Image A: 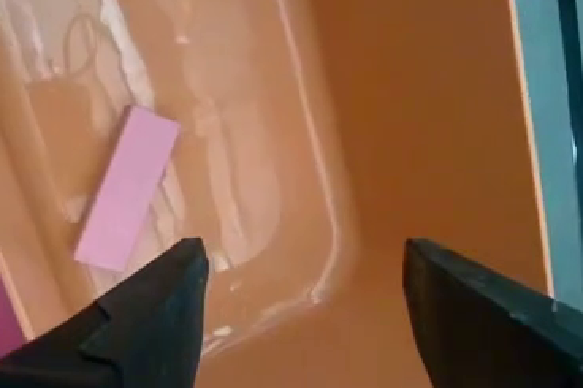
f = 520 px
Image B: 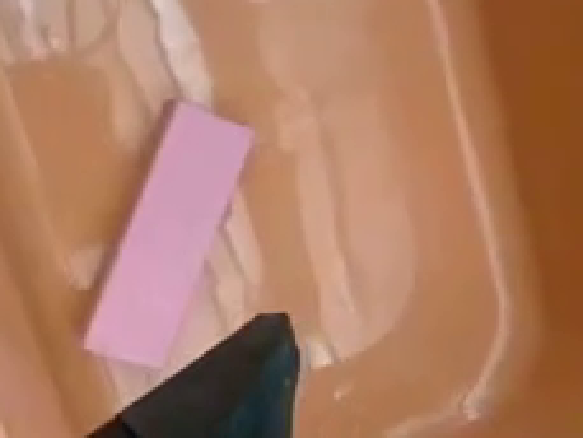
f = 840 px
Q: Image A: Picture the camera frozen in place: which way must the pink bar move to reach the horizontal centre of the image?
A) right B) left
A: A
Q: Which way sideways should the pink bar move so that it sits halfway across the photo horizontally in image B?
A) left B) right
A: B
